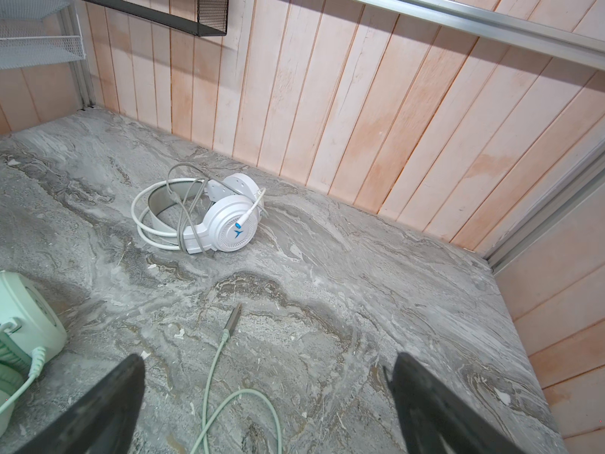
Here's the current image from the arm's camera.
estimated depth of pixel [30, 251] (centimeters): 32.5
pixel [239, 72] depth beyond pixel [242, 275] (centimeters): 17.3
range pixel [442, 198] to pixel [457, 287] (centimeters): 20.2
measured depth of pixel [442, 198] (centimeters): 65.2
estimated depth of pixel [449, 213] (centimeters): 66.8
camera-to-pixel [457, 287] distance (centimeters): 55.8
